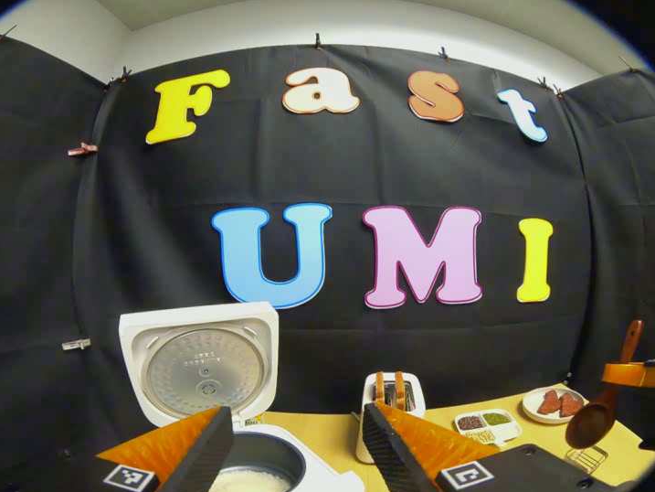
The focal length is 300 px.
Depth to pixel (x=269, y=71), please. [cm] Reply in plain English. The estimated depth of pixel (x=269, y=71) from the camera is 83.6 cm.
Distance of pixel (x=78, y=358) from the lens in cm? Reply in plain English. The camera's distance to pixel (x=78, y=358) comes out to 62.0 cm.
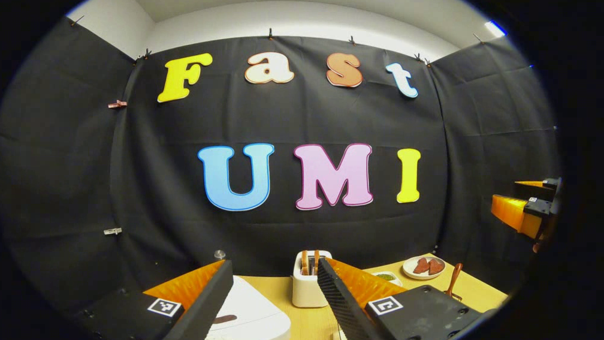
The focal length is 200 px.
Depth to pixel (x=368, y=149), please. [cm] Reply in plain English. The estimated depth of pixel (x=368, y=149) from the camera is 84.3 cm.
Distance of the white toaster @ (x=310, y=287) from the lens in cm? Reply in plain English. The camera's distance to the white toaster @ (x=310, y=287) comes out to 46.9 cm.
